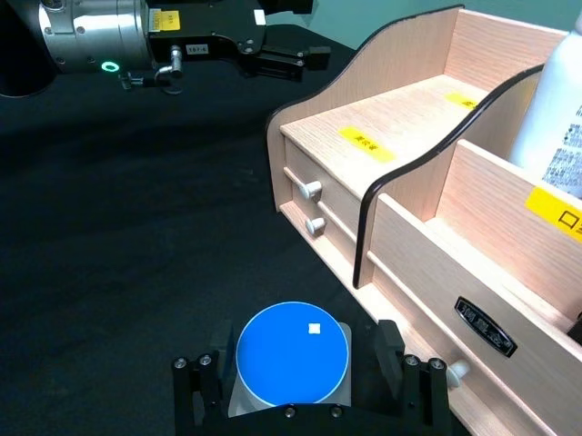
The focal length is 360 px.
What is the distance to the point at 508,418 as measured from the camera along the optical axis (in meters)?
0.17

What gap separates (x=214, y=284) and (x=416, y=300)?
146 millimetres

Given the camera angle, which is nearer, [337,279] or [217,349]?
[217,349]

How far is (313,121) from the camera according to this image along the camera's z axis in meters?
0.27

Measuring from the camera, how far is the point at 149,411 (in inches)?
8.15

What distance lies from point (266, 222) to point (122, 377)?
159 millimetres

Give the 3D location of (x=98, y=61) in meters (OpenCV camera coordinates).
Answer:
(-0.154, -0.127, 0.287)

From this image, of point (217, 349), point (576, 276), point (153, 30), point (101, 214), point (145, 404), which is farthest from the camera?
point (101, 214)

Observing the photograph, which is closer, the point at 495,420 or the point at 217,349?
the point at 217,349

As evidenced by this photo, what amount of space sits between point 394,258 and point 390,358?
7.3 cm

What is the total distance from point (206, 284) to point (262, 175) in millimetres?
139

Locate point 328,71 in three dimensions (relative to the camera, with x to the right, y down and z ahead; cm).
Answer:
(6.3, -23.2, 56.3)

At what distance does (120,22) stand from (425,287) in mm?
290

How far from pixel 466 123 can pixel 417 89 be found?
0.12m

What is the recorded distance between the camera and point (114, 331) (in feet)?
0.81

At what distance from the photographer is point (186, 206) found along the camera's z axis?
0.34 meters

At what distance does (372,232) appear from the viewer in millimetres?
214

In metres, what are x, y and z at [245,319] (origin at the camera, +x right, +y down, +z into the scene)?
(-0.030, 0.070, 0.248)

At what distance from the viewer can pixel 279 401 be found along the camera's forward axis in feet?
0.50

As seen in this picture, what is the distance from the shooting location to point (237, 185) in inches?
14.02

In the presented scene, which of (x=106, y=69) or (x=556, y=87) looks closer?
(x=556, y=87)

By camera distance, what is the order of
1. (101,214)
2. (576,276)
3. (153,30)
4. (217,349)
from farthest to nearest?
(101,214)
(153,30)
(576,276)
(217,349)

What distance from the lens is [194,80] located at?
55.8 centimetres
